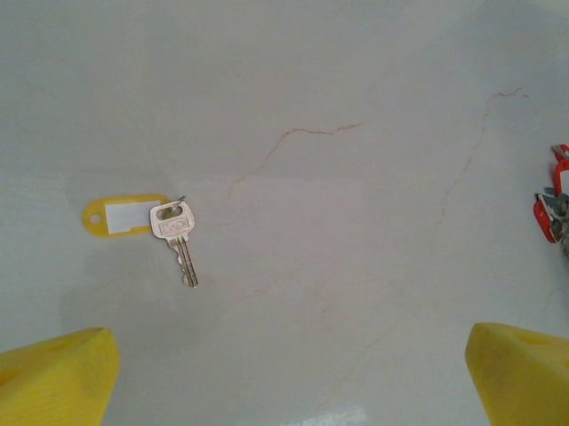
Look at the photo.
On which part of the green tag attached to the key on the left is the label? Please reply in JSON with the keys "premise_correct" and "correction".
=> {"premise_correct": false, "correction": "The tag attached to the key on the left is yellow, not green."}
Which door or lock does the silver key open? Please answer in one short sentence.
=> The photo does not show which door or lock the key opens.
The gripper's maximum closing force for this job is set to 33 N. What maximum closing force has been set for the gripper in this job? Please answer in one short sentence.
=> The maximum closing force is set to 33 N.
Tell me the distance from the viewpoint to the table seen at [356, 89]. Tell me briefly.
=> The table seen at [356, 89] sits about 280 millimeters away.
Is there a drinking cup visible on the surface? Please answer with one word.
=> No
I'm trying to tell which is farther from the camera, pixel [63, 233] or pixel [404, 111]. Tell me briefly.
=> Looks like pixel [404, 111].
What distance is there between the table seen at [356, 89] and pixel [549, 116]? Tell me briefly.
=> About 268 millimeters apart.
